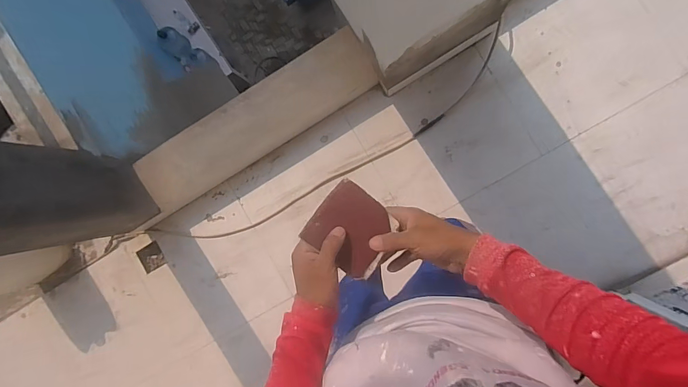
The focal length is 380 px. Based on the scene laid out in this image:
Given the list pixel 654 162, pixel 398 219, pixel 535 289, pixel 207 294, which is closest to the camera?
pixel 535 289

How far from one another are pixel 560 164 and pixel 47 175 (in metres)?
1.478

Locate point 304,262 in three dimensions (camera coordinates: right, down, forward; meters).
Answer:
(-0.049, 0.086, 0.481)

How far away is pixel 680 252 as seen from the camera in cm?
120.8

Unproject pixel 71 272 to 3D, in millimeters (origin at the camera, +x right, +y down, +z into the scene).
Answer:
(-1099, 320, 1554)

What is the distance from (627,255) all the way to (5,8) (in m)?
2.197

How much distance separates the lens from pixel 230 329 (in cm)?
146.2

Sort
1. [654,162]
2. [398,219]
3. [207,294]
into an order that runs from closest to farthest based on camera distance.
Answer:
[398,219] < [654,162] < [207,294]

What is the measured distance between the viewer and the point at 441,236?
46.9cm

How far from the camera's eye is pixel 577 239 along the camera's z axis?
1.235 metres

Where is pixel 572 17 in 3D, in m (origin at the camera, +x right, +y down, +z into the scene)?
(0.746, -0.574, 1.254)

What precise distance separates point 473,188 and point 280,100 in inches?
28.91

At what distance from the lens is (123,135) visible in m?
1.434

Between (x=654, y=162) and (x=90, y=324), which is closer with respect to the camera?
(x=654, y=162)

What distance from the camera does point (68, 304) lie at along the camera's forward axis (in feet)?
5.082

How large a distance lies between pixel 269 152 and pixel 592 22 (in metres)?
1.160

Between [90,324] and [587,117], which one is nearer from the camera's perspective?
[587,117]

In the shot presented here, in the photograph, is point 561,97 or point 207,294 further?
point 207,294

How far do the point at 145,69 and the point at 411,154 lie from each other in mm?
1620

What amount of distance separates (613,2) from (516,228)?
78.4 cm

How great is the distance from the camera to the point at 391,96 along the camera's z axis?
1300 mm

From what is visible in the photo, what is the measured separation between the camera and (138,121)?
160.7 centimetres

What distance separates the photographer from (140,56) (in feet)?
6.687
